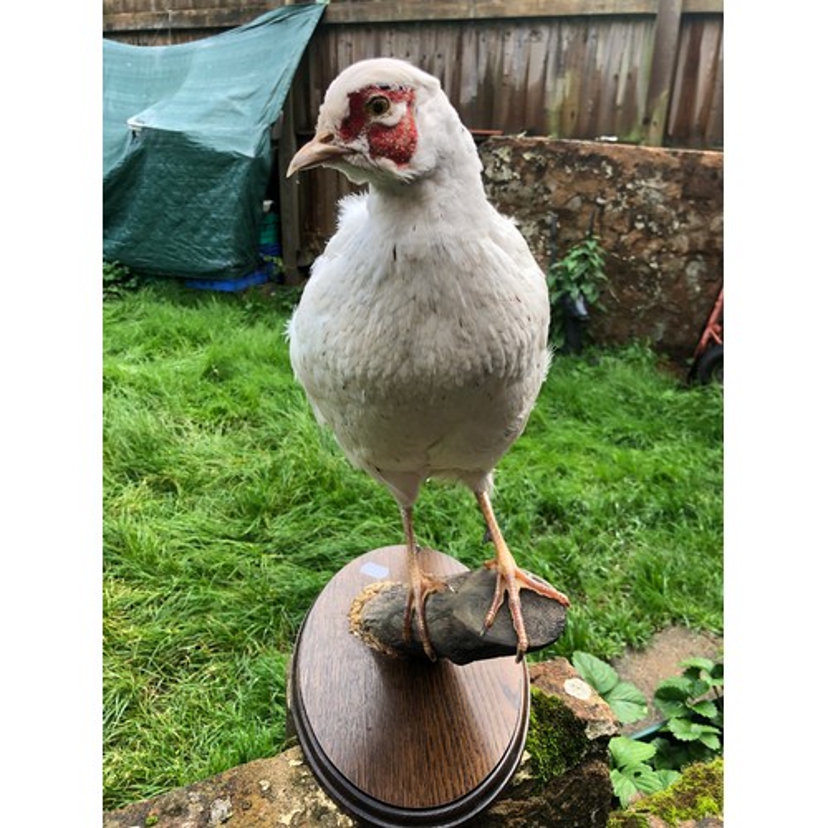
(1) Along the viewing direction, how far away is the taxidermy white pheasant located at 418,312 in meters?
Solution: 0.656 meters
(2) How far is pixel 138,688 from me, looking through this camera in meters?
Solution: 0.950 meters
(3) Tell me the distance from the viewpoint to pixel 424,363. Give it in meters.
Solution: 0.662 meters
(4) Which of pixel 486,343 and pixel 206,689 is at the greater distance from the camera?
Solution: pixel 206,689
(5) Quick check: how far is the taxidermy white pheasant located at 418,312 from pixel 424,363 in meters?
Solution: 0.032 meters
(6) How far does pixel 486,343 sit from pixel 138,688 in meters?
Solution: 0.498 meters
